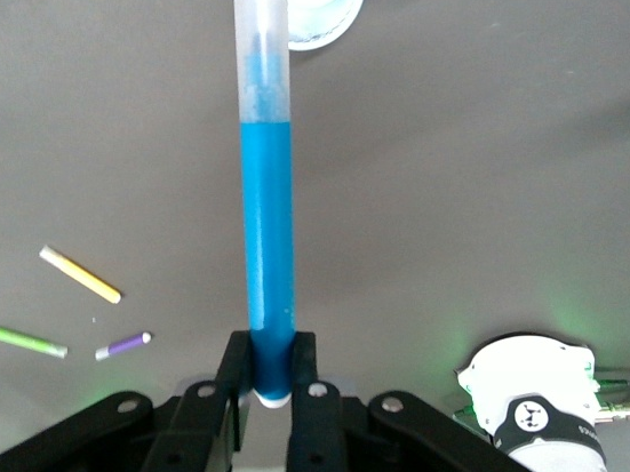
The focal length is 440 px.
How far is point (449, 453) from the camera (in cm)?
9.1
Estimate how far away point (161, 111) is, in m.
0.487
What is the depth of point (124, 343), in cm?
76.3
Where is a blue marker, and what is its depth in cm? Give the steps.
Pixel: (262, 29)
Opposite edges: (243, 201), (291, 200)
Size in pixels = sqrt((291 - 243)**2 + (201 - 200)**2) = 48 px
Physical size ~ 1.5 cm
Distance = focal length * physical size / size in pixels = 440 * 1.5 / 48 = 13.8 cm
